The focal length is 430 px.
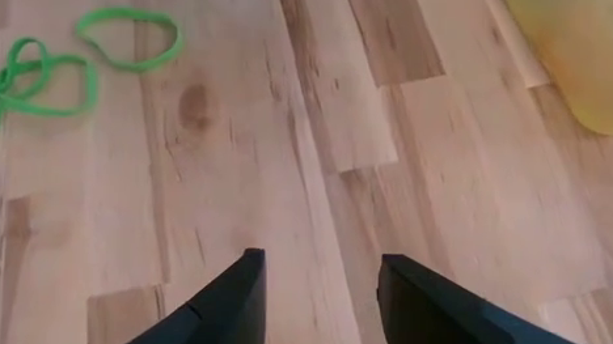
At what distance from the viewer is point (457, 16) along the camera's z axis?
281mm

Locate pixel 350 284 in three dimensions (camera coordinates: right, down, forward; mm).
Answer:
(22, 57, 213)

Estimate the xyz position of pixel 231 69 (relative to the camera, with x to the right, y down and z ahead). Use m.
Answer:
(-0.047, -0.063, 0.264)

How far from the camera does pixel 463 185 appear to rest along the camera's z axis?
0.770 ft

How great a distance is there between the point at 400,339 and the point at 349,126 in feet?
0.564

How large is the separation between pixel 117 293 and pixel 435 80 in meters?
0.216

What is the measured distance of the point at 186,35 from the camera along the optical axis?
10.79 inches

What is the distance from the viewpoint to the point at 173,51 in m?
0.267

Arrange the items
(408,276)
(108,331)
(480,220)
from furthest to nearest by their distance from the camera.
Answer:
(480,220), (108,331), (408,276)

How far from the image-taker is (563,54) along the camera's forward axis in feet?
0.807

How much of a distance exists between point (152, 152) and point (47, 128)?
67 millimetres

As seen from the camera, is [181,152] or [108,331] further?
[181,152]

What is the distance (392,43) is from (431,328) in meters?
0.228

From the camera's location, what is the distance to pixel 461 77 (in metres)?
0.262

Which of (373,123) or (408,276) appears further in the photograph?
(373,123)

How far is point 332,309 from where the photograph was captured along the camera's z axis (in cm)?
20.8

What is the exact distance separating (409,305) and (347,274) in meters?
0.134

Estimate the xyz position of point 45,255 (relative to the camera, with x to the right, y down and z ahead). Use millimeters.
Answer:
(-139, 44, 216)

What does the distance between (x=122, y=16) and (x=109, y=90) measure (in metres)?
0.058

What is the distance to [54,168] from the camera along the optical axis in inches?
9.29

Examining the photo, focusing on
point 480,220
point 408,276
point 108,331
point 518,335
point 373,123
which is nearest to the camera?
point 518,335

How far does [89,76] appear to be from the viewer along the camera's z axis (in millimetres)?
259

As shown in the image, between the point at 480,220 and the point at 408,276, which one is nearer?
the point at 408,276
